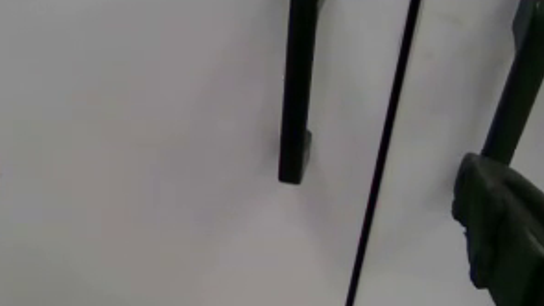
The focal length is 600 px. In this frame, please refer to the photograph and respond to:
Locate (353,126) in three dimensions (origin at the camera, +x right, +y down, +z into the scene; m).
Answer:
(0.036, -0.011, 0.280)

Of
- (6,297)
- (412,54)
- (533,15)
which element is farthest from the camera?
(6,297)

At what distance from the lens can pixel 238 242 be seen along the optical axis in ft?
1.110

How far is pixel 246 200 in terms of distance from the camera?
31.8 centimetres

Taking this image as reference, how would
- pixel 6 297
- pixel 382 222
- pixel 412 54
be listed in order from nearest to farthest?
pixel 412 54 → pixel 382 222 → pixel 6 297

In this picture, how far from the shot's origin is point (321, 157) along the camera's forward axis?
293 mm

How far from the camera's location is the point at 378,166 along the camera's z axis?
29.7 cm

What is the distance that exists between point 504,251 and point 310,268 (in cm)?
23.1

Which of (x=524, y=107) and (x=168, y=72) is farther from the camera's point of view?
(x=168, y=72)

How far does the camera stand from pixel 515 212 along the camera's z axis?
111 mm

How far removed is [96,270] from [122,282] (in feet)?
0.062

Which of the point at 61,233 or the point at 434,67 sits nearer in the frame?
the point at 434,67

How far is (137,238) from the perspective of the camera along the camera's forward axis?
352 mm

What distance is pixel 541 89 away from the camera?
10.01 inches

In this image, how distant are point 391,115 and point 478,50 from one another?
0.045 m

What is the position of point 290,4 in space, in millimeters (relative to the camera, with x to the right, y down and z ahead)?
(6, -54, 228)

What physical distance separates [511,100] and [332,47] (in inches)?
2.80

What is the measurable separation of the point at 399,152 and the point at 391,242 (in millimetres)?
57

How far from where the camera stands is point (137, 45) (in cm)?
27.5

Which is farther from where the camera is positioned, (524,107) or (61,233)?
(61,233)

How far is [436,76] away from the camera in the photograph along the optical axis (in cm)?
25.9

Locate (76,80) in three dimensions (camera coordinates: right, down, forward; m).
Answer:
(-0.098, -0.036, 0.292)
